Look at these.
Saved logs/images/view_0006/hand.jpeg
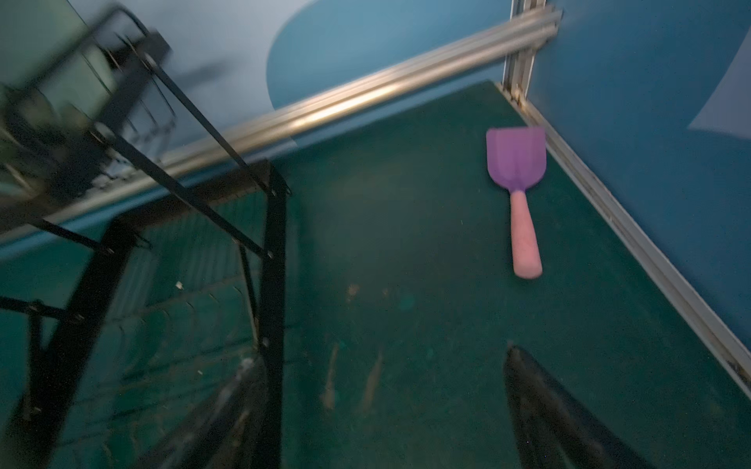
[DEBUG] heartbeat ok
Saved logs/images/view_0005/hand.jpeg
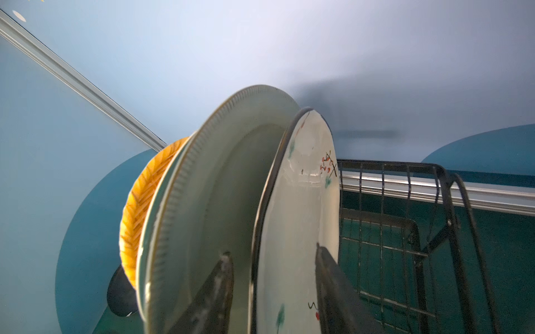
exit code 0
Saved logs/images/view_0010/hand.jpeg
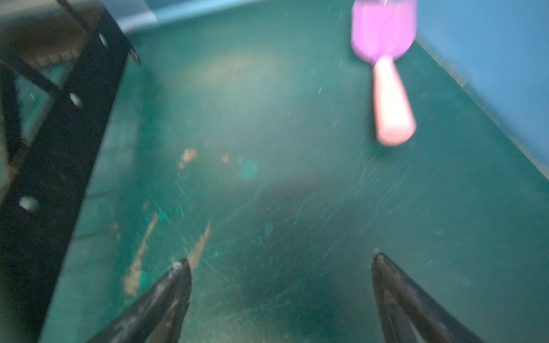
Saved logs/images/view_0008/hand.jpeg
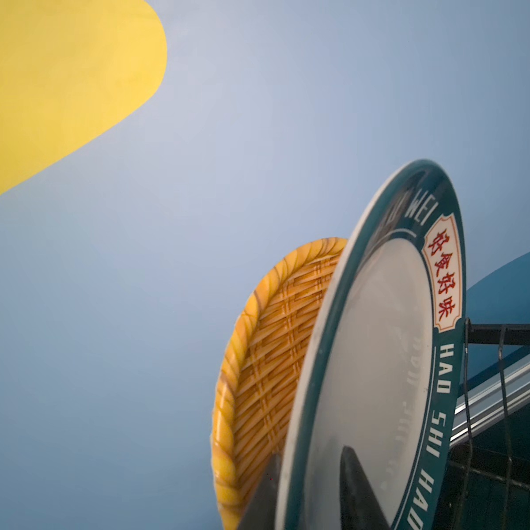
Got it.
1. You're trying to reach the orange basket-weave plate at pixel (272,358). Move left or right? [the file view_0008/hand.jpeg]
left
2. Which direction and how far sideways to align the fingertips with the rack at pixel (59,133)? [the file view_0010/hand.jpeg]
16.8 centimetres to the left
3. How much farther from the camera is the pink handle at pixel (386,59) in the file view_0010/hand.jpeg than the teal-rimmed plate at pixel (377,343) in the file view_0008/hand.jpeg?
7.3 centimetres
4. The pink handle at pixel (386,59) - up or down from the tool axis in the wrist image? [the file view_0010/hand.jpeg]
up
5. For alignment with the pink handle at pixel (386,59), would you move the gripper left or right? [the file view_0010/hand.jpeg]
right
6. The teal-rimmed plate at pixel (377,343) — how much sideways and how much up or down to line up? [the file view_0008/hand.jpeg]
3.2 centimetres to the right; 0.9 centimetres up
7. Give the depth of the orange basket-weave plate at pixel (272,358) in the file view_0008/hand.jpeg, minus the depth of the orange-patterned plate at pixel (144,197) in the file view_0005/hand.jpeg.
-3.2 centimetres
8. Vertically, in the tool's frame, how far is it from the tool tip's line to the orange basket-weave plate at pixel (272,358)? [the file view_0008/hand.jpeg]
0.3 centimetres up
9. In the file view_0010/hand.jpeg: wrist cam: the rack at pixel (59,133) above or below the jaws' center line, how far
3.4 centimetres up
